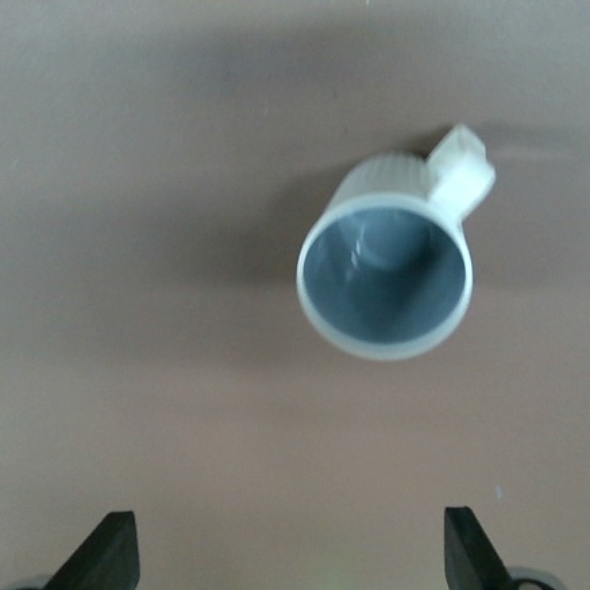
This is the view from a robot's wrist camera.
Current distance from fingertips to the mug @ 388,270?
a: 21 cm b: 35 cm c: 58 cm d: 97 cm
a
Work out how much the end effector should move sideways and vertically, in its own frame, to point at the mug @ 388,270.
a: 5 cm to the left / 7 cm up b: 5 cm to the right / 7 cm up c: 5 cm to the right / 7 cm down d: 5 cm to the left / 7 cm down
b
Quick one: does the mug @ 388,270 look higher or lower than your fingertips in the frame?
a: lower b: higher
b
